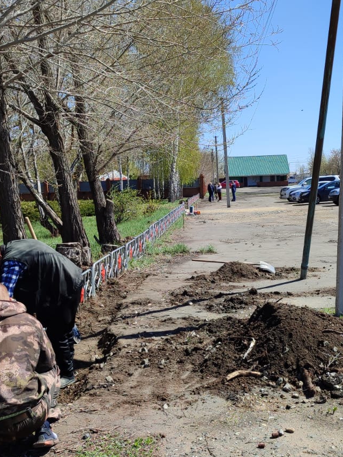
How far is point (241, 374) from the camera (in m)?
5.156
